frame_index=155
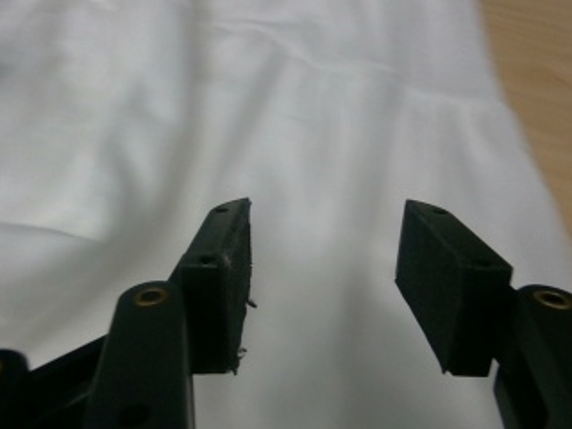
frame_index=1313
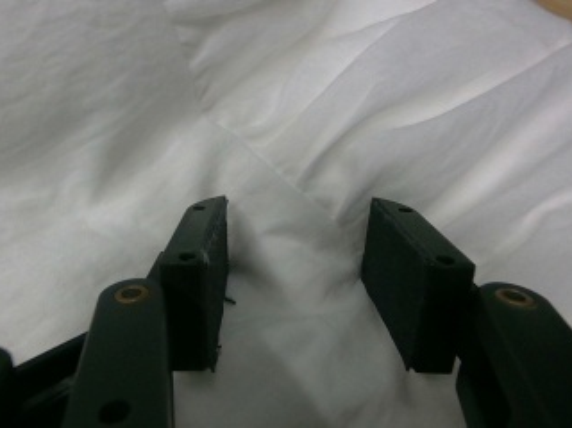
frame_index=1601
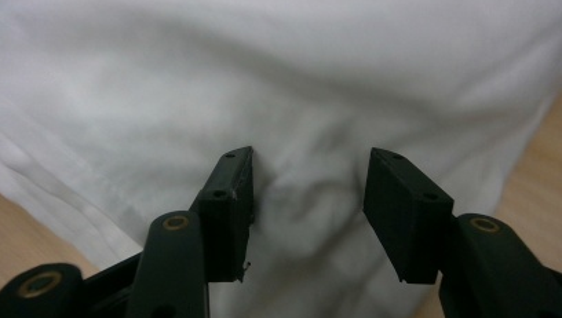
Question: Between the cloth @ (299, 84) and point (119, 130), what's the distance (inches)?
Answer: 3.1 inches

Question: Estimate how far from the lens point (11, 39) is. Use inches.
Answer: 5.7 inches

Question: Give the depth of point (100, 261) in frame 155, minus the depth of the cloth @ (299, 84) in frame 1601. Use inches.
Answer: 3.3 inches

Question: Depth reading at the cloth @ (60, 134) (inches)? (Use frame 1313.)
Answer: 6.1 inches

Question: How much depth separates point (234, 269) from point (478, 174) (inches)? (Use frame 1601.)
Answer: 1.7 inches

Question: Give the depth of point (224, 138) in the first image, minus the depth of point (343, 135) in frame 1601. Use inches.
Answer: 5.5 inches

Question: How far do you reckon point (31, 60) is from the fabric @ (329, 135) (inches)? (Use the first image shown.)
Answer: 9.9 inches

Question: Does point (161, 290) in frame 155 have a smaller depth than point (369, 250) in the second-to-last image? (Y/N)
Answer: Y

